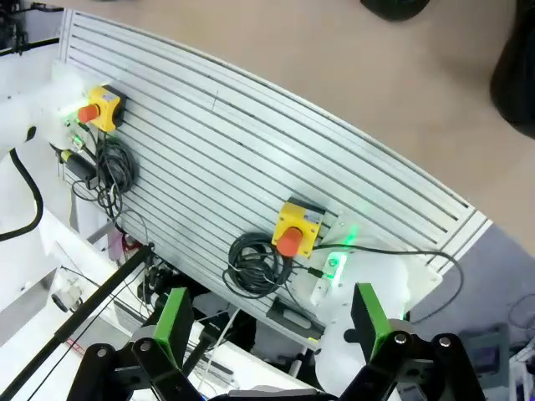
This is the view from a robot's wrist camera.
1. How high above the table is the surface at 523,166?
~13.2 centimetres
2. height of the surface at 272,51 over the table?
~13.4 centimetres
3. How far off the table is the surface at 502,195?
~13.2 centimetres
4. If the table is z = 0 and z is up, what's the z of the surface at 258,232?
~0.0 centimetres
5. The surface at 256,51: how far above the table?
~13.4 centimetres
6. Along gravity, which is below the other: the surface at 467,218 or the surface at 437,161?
The surface at 467,218
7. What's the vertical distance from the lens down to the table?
~46.7 centimetres
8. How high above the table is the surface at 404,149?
~13.2 centimetres
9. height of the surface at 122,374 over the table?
~44.3 centimetres
